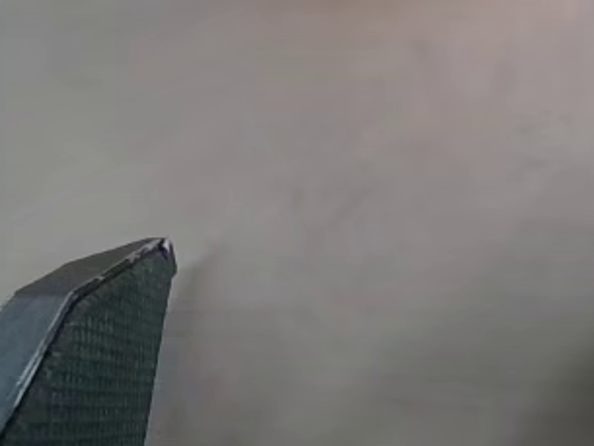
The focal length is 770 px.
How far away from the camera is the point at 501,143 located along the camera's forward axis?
118mm

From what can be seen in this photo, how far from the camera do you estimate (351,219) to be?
0.115m

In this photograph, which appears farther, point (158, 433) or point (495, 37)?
point (495, 37)

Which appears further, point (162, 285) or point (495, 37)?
point (495, 37)

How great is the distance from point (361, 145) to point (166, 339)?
0.043m

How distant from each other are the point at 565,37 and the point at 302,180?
0.053 meters

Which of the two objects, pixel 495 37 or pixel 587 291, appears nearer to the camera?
pixel 587 291

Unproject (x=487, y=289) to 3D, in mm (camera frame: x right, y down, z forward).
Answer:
(26, 9, 104)

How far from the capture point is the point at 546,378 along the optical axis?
9.5cm

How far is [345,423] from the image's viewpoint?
96mm

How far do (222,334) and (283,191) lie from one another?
0.082 ft

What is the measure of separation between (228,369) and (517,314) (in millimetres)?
39

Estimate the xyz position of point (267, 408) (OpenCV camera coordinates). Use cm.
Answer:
(-0.3, 2.4, 9.9)

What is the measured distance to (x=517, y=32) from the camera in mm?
132

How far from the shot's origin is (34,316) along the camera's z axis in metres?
0.075

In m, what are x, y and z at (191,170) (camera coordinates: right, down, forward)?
(-0.017, -0.009, 0.126)

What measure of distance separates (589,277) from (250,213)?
0.050 m

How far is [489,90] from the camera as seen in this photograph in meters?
0.125

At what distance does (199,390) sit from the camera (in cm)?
10.3

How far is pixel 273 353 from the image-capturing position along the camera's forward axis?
0.104 metres

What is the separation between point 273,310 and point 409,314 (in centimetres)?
1.9
